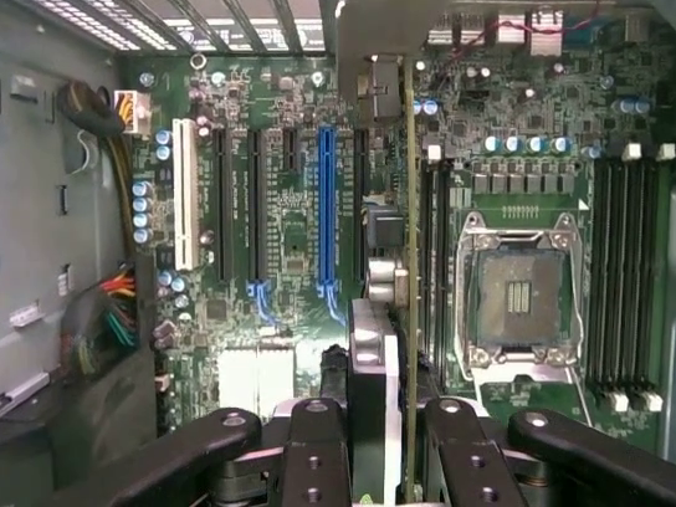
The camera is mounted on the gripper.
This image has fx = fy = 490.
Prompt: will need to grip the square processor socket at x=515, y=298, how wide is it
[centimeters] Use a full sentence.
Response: Measured across, the square processor socket at x=515, y=298 comes to 5.5 centimeters.

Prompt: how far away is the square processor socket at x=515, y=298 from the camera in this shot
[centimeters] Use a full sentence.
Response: The depth of the square processor socket at x=515, y=298 is 29.4 centimeters.

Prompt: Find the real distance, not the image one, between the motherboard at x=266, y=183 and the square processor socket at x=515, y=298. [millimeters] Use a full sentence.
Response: The estimated distance from the square processor socket at x=515, y=298 to the motherboard at x=266, y=183 is 164 millimeters.

